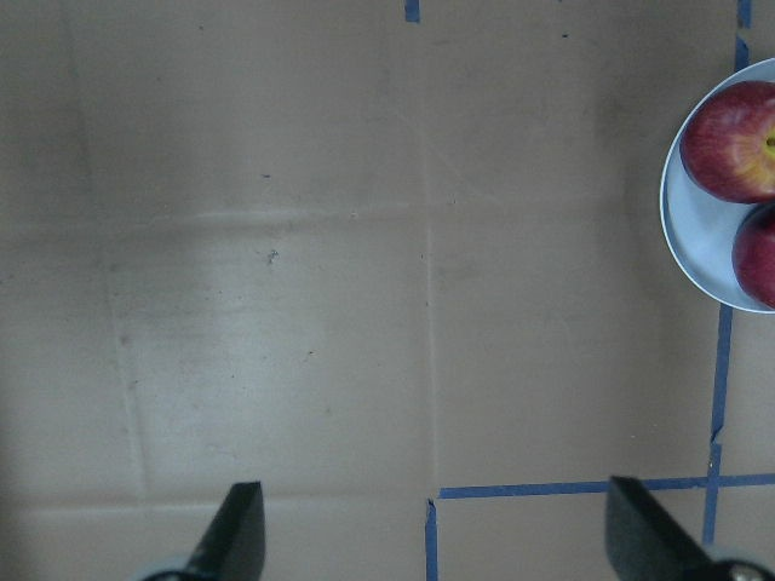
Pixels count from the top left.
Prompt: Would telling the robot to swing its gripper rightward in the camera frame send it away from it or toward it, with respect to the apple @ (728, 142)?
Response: toward it

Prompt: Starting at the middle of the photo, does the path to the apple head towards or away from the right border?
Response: towards

